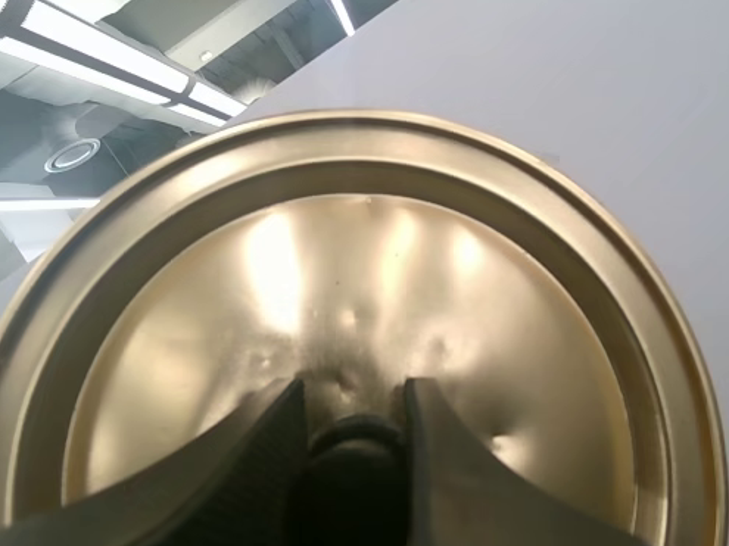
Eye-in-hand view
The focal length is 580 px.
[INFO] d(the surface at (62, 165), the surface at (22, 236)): 0.32 metres.
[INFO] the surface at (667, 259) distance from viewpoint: 0.39 metres.
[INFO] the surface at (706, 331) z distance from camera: 0.37 metres.
